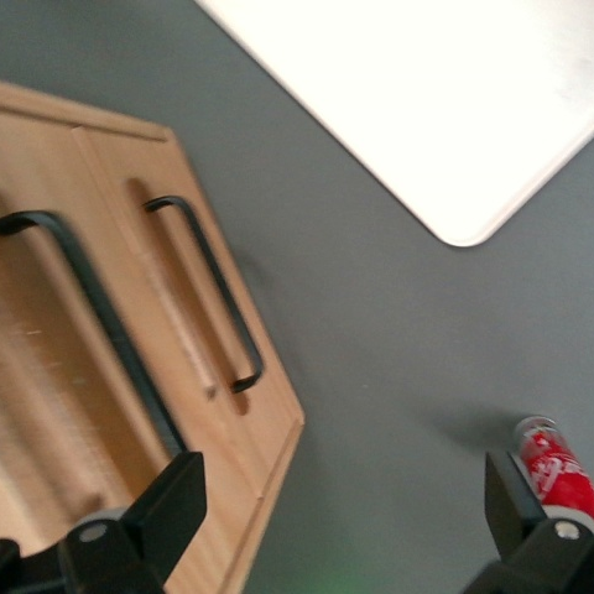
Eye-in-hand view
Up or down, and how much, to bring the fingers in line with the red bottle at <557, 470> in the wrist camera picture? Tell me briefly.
Target offset 14.5 cm down.
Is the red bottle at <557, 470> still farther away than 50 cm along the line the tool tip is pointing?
No.
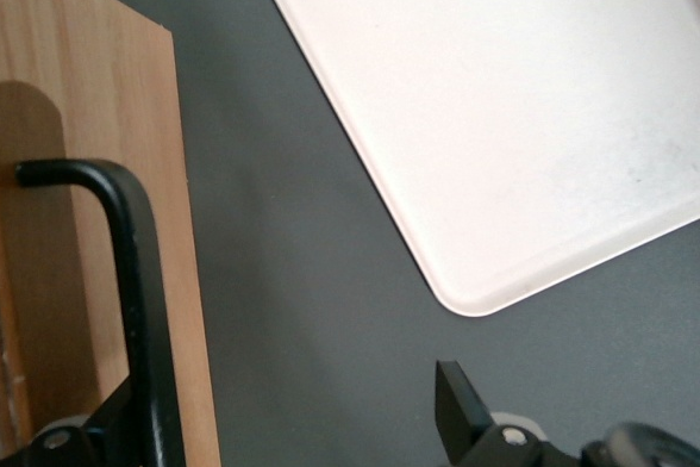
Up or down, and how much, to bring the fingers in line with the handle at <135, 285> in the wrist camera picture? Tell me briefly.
Target offset 3.9 cm up.
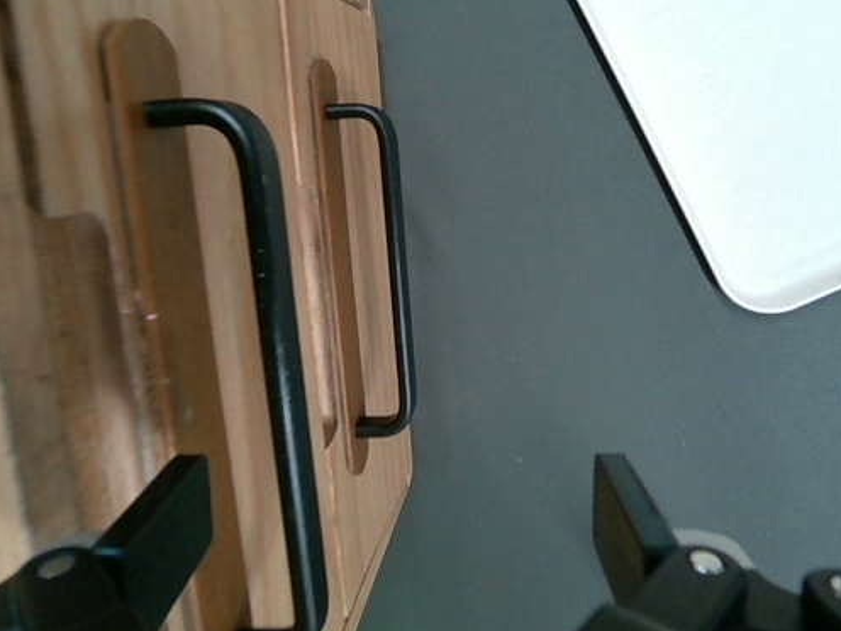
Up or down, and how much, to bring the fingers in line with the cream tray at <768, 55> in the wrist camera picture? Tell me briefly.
Target offset 13.6 cm up.
